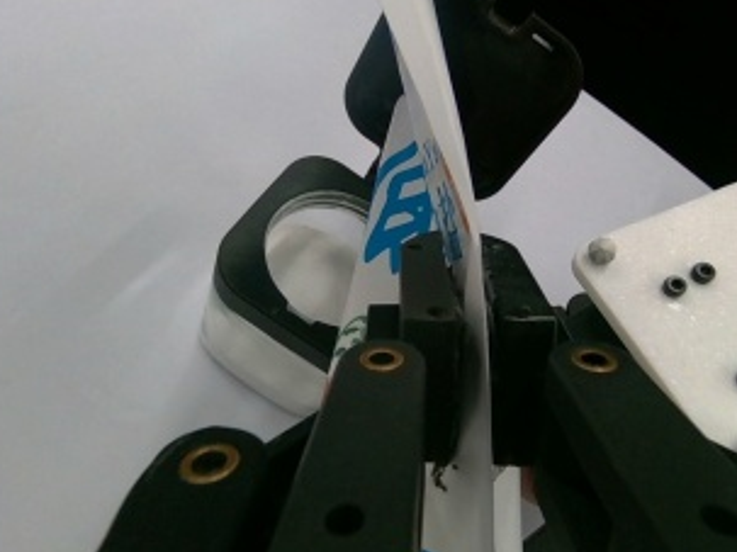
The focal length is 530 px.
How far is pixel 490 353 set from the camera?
3.30 inches

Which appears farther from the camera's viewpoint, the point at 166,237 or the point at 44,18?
the point at 44,18

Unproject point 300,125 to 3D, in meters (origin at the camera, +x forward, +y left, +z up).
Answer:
(0.325, 0.041, 0.092)

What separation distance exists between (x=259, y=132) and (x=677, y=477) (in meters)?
0.296

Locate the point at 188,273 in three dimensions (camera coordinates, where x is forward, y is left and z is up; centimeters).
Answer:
(26.0, 8.6, 0.1)

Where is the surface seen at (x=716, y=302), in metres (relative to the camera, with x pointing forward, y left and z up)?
(0.098, -0.067, -0.005)

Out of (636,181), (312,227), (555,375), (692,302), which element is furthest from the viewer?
(636,181)

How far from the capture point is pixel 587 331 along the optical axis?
0.111 metres

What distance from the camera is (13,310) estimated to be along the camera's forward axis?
0.748 ft

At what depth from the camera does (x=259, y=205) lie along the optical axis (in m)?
0.195

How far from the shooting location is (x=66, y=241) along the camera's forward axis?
0.247 m

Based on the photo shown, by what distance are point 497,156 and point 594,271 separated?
0.340 feet

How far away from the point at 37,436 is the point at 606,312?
21.3 centimetres

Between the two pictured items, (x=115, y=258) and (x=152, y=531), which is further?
(x=115, y=258)

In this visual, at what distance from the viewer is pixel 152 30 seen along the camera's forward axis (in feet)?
1.041

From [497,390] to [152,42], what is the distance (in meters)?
0.315

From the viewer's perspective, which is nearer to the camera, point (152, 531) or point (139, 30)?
point (152, 531)

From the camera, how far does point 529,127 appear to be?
7.38 inches

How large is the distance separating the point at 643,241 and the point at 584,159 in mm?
337

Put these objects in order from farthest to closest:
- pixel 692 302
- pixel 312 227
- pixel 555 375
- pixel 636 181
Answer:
pixel 636 181
pixel 312 227
pixel 692 302
pixel 555 375

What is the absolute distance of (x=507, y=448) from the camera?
8.3 centimetres

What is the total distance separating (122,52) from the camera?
0.995 ft

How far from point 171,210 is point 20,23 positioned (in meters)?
0.134
